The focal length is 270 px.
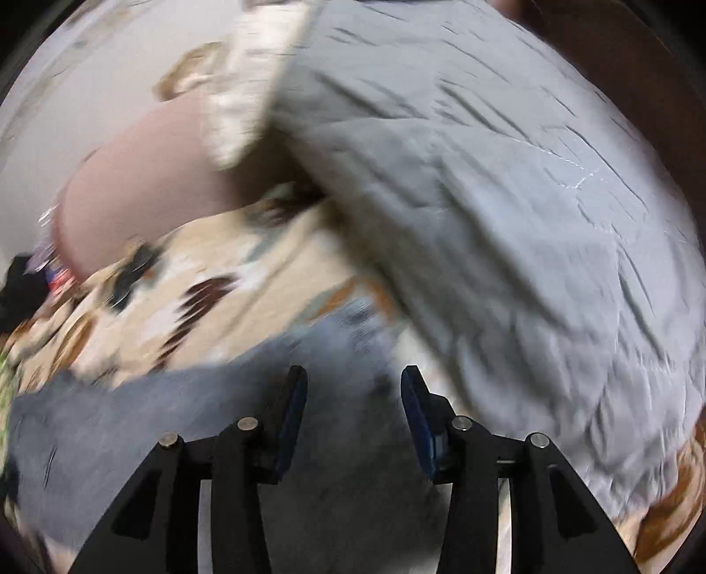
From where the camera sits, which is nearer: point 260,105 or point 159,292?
point 260,105

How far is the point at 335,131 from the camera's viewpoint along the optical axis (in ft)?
0.494

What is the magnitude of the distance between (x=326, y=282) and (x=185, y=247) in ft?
0.712

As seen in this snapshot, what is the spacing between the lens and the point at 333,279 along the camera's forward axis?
23.2cm

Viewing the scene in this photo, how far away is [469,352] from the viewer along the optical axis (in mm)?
139

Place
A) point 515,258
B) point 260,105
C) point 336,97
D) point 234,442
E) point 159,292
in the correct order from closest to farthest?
point 234,442 → point 515,258 → point 336,97 → point 260,105 → point 159,292

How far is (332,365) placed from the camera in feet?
0.555

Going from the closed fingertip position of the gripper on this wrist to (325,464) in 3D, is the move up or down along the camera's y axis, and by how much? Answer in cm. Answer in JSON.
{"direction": "down", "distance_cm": 5.9}

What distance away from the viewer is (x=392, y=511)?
0.389ft

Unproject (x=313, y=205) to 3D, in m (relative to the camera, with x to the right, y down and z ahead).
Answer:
(-0.042, -0.105, 0.275)

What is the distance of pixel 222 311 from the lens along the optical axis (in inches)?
8.82

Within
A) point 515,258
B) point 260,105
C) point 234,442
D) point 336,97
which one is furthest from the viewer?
point 260,105

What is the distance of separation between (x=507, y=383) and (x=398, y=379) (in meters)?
0.067

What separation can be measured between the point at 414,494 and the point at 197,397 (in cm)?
15.7

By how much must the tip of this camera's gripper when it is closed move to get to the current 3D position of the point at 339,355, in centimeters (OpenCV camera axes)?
(-0.9, -0.3, 4.2)

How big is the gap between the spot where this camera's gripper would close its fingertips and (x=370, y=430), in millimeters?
44

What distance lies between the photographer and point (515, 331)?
10.7 cm

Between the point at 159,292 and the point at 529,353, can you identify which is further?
the point at 159,292

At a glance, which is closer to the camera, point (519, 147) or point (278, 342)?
point (519, 147)

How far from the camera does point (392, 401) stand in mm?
155

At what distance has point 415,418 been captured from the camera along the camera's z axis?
84mm

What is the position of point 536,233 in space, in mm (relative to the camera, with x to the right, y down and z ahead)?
(80, -31, 95)

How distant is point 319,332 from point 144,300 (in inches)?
9.96

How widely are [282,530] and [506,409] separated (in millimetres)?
148

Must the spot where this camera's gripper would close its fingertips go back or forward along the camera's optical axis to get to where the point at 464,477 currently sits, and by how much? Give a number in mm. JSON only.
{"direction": "back", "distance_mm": 80}

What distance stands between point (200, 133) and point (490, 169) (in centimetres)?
39.0

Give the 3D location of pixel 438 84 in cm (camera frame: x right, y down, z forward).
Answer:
(5.4, -13.6, 12.1)
